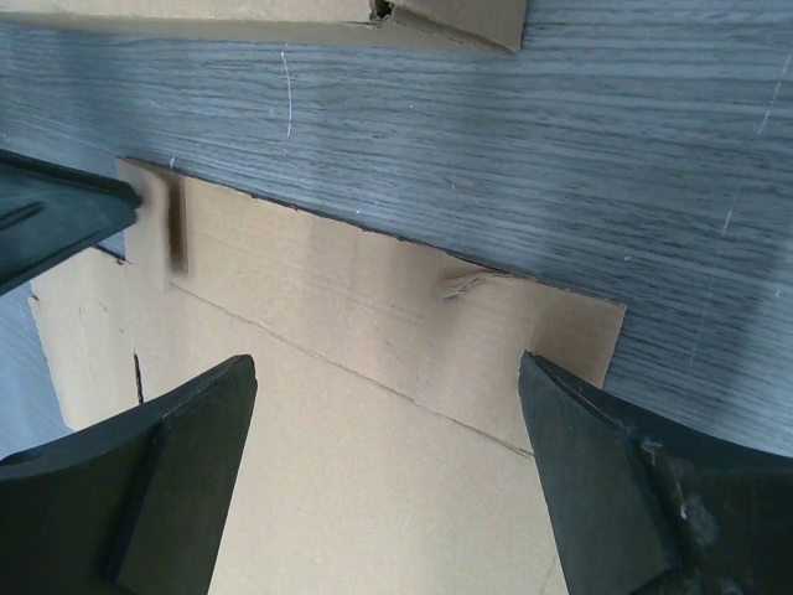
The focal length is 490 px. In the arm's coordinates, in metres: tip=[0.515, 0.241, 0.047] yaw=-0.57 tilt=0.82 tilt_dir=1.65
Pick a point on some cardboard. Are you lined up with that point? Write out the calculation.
Cardboard: pixel (403, 24)
Going straight down, the gripper lands at: (428, 336)
Gap right in the picture ≈ 0.027 m, ignoring height (the point only appears left of the landing spot because of the viewpoint)
Gap up in the picture ≈ 0.082 m
Picture right, in the arm's axes = (cos(yaw), sin(yaw)) = (cos(-0.57), sin(-0.57)) = (0.842, -0.540)
Picture up, in the arm's axes = (-sin(yaw), cos(yaw)) = (0.540, 0.842)
Move = gap right × picture right + gap up × picture up = 0.027 × (0.842, -0.540) + 0.082 × (0.540, 0.842) = (0.067, 0.054) m
New position = tip + move = (0.515, 0.241) + (0.067, 0.054) = (0.582, 0.295) m
Distance to move = √(0.067² + 0.054²) = 0.086 m
Lined up (within 0.02 m)? 0.086 ≥ 0.02, so no
